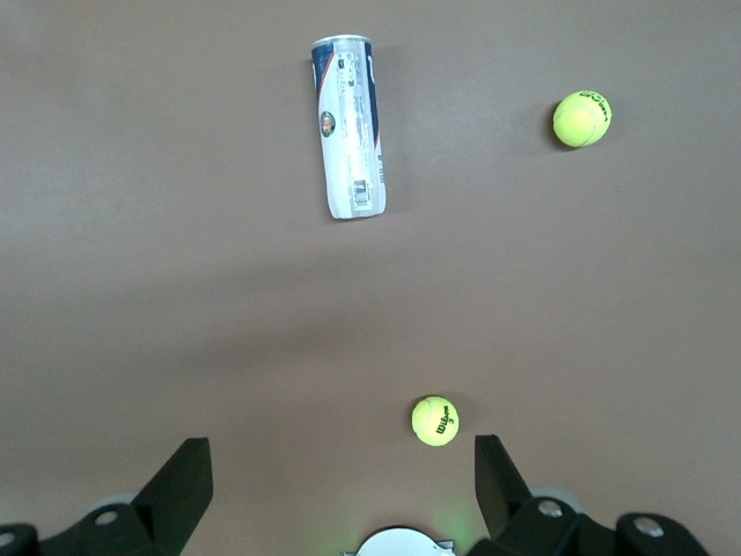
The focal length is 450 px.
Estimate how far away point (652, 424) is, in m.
0.69
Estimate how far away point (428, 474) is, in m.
0.71
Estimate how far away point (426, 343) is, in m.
0.67
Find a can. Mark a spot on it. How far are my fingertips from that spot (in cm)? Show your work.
Where the fingertips would meet: pixel (343, 443), depth ≈ 16.4 cm
Can: pixel (343, 57), depth ≈ 51.7 cm
Ahead = object depth - fingertip depth = 51.7 - 16.4 = 35.3 cm
Right of the fingertips ≈ -2.4 cm
Down from the fingertips ≈ -31.8 cm
Distance = √(ahead² + right² + down²) = √(35.3² + (-2.4)² + (-31.8)²) = 47.6 cm
